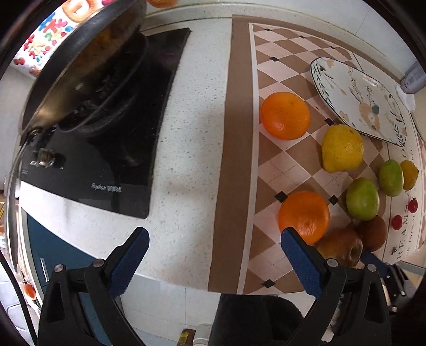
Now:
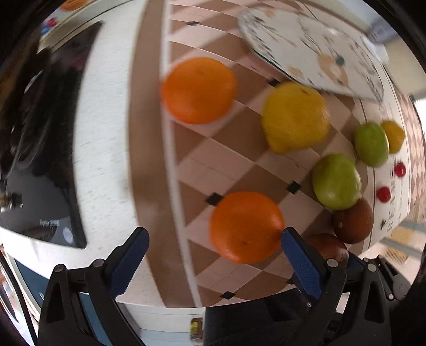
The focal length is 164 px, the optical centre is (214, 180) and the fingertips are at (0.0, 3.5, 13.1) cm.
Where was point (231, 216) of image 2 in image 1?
[298, 208]
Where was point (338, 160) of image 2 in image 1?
[366, 182]
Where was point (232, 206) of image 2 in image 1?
[297, 199]
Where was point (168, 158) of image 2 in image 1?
[253, 158]
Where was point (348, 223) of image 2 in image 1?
[367, 235]
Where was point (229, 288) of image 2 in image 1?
[271, 276]
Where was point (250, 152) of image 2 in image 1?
[309, 168]
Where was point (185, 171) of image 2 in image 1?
[264, 171]
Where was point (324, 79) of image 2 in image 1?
[363, 124]
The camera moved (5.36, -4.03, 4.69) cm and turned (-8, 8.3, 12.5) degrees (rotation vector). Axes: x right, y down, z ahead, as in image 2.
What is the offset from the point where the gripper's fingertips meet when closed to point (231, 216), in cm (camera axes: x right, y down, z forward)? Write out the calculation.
Same point in image 1: (298, 208)
Lens distortion: large, but it mostly cancels out here
Without the rotation = (298, 208) rotated by (8, -8.3, -12.5) degrees = (271, 169)
Disparity in y = 169 − 216 = -47 px
Pixels from centre = 169 − 180 = -11 px
Depth = (focal length × move down − pixels from centre × move ahead) / disparity = (164 × (-4.03) − (-11) × 4.69) / (-47) = (-660.92 − (-51.59)) / (-47) = -609.33 / (-47) = 13.0 cm
Right of the camera = (x − centre x) × depth / focal length = (231 − 214) × 13.0 / 164 = 1.3 cm
Down from the camera = (y − centre y) × depth / focal length = (216 − 180) × 13.0 / 164 = 2.9 cm
From the fingertips = (right, down, depth) − fingertips = (1.3, 2.9, 13.0) − (0.0, 3.5, 13.1) = (1.3, -0.6, -0.1) cm
Is that point where the fingertips would close? yes
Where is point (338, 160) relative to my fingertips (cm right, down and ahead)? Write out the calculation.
Same point in image 1: (366, 182)
Lens distortion: too large to triangulate
Estimated depth ≈ 11.5 cm
Right of the camera ≈ 11.1 cm
Down from the camera ≈ -1.8 cm
From the fingertips = (right, down, depth) − fingertips = (11.1, -1.8, 11.5) − (0.0, 3.5, 13.1) = (11.1, -5.3, -1.6) cm
Is that point where the fingertips would close? no
